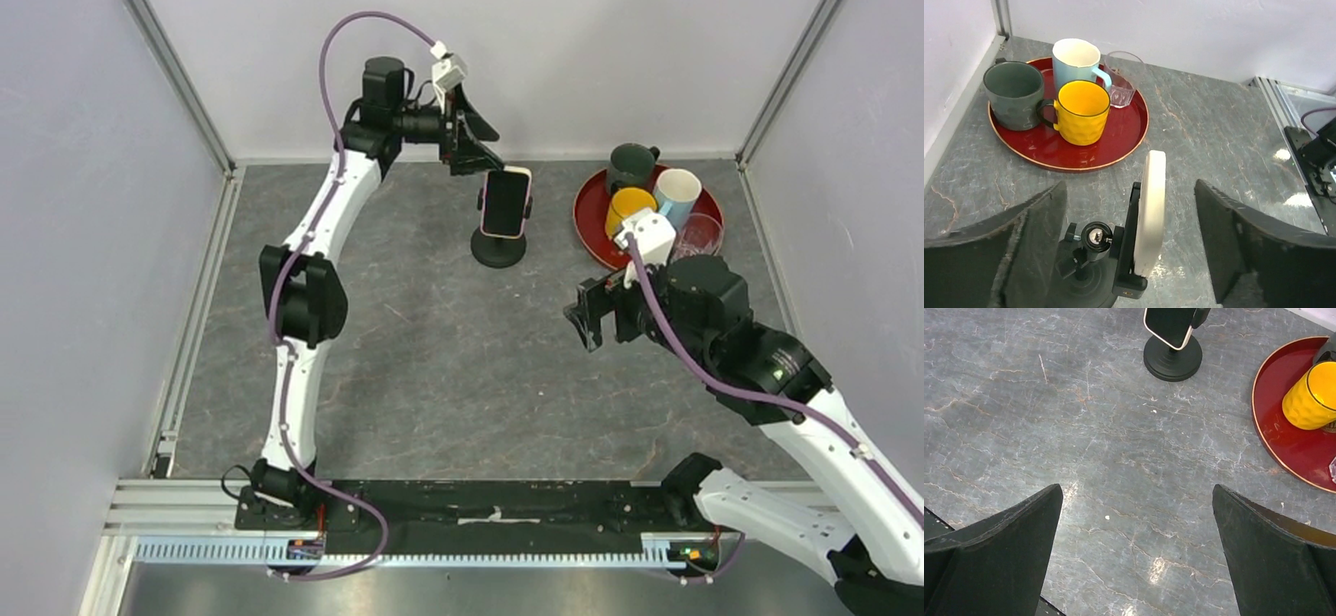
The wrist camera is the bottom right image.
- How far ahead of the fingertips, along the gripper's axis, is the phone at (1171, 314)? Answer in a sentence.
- The forward offset of the phone at (1171, 314) from the gripper's fingertips along the tool axis is 29.4 cm.
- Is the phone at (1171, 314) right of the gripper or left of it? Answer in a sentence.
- To center on the phone at (1171, 314), the arm must translate right.
